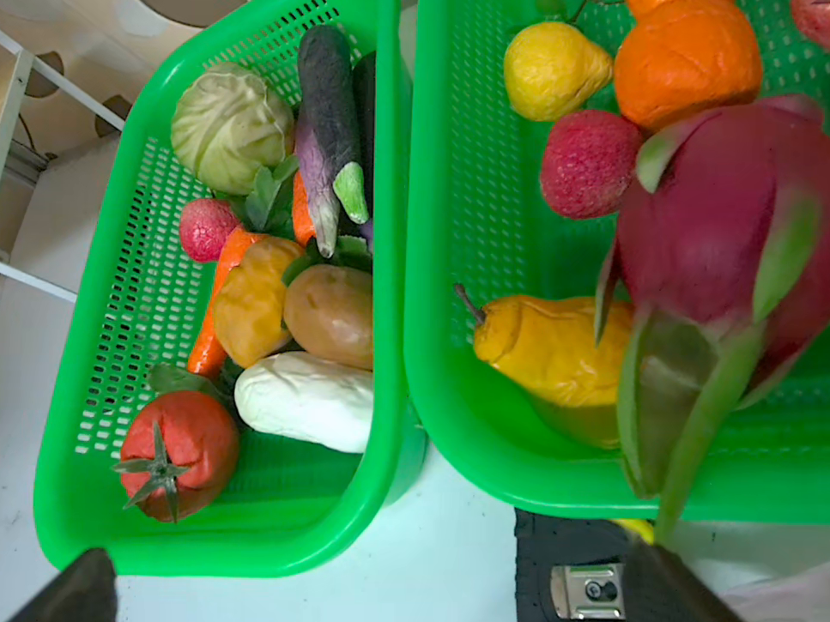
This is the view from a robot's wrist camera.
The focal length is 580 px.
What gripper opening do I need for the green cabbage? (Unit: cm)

~8.2 cm

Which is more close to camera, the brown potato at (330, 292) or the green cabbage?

The brown potato

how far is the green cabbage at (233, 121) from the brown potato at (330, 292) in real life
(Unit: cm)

~16.2 cm

